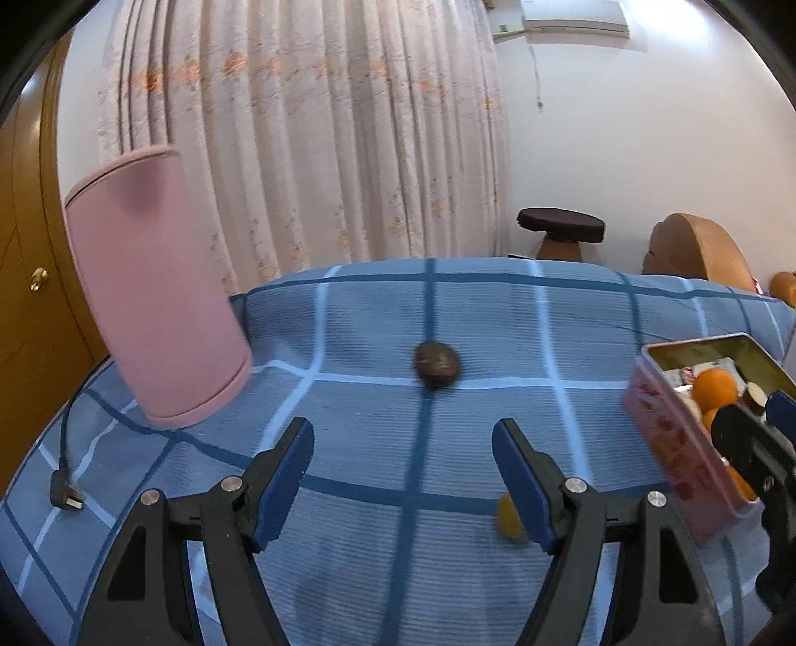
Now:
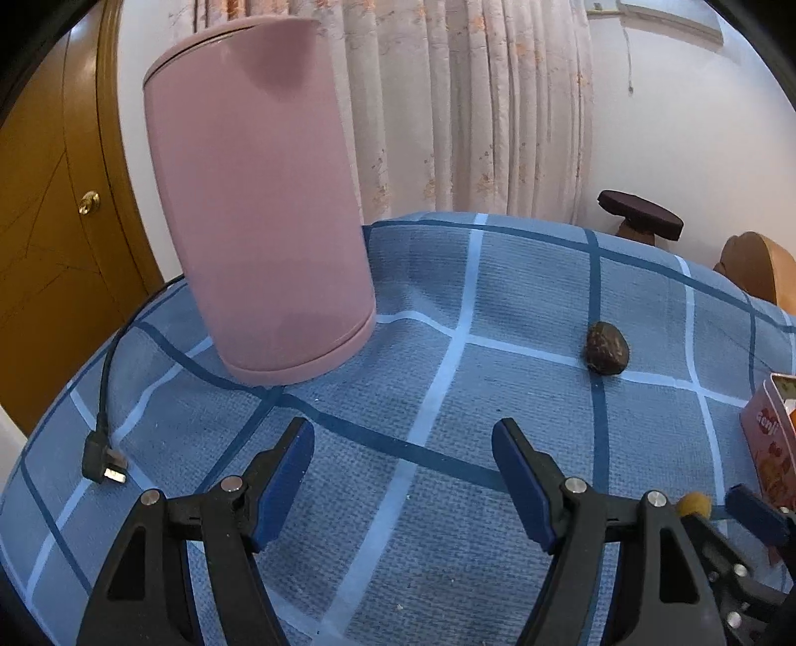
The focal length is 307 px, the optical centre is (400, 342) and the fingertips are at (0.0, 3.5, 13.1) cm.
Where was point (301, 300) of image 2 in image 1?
[181, 363]
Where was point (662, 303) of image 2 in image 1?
[506, 309]
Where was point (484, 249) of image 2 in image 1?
[329, 299]
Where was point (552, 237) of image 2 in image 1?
[388, 275]
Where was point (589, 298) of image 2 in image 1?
[424, 322]
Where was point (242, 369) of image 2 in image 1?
[155, 418]
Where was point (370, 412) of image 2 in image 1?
[233, 439]
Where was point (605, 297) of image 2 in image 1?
[440, 318]
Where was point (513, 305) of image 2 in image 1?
[355, 342]
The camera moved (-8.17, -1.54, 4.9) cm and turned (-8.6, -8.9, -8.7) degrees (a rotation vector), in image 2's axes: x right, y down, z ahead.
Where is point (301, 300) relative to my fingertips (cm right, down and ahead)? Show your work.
Same point in image 1: (181, 363)
Lens distortion: too large to triangulate
Estimated depth ≈ 17.1 cm
Right of the camera ≈ -5.8 cm
Down from the camera ≈ -2.4 cm
Offset = (right, down, depth) - fingertips = (-5.8, -2.4, 17.1) - (0.0, 3.5, 13.1) = (-5.8, -5.9, 4.0) cm
Between the fingers? no
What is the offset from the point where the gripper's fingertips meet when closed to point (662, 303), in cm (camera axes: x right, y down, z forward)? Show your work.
Same point in image 1: (506, 309)
Lens distortion: too large to triangulate
Estimated depth ≈ 18.7 cm
Right of the camera ≈ 22.2 cm
Down from the camera ≈ -3.3 cm
Offset = (right, down, depth) - fingertips = (22.2, -3.3, 18.7) - (0.0, 3.5, 13.1) = (22.2, -6.8, 5.6) cm
Between the fingers? no
